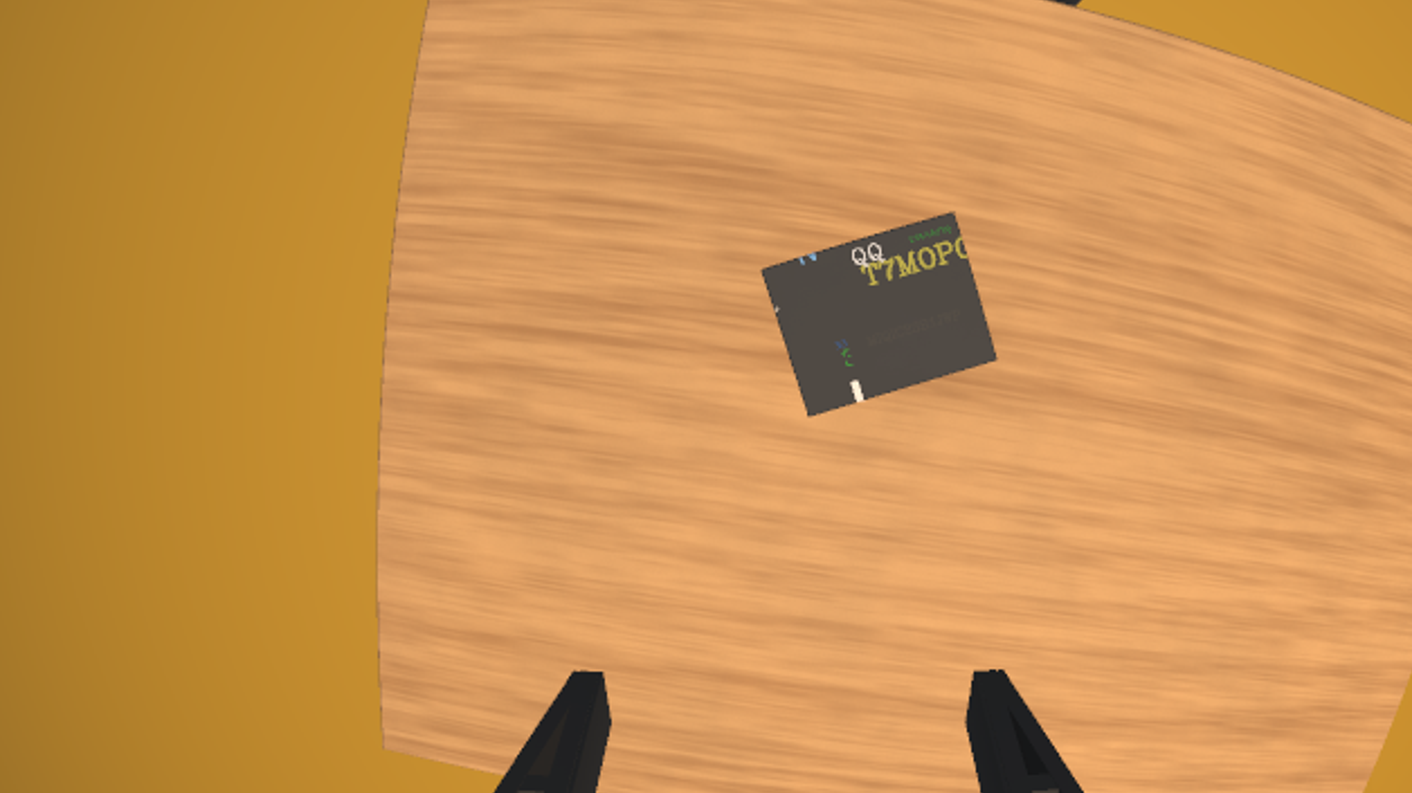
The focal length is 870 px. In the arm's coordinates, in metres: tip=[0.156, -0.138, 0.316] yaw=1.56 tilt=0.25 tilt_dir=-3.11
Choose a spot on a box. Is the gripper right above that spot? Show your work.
Box: pixel (880, 313)
Where the gripper would land: (793, 406)
Offset right in the image ≈ 0.041 m
Offset up in the image ≈ 0.052 m
Image right, in the arm's axes = (cos(yaw), sin(yaw)) = (cos(1.56), sin(1.56)) = (0.011, 1.000)
Image up, in the arm's axes = (-sin(yaw), cos(yaw)) = (-1.000, 0.011)
Move = offset right * image right + offset up * image up = 0.041 * (0.011, 1.000) + 0.052 * (-1.000, 0.011) = (-0.052, 0.042) m
New position = tip + move = (0.156, -0.138) + (-0.052, 0.042) = (0.104, -0.096) m
Length of the move = sqrt((-0.052)^2 + 0.042^2) = 0.067 m
Lined up (within 0.02 m)? 0.067 >= 0.02, so no
